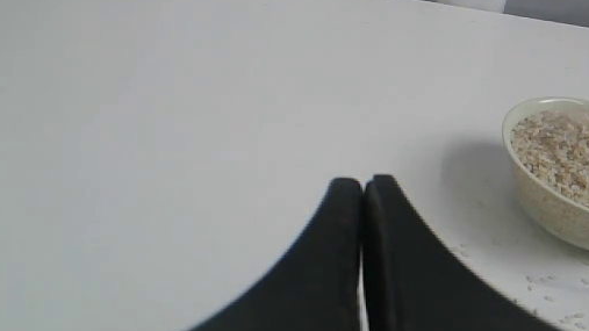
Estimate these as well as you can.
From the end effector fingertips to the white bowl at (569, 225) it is 10.3 inches.
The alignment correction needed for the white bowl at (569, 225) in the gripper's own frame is 4.9 inches right and 4.9 inches down.
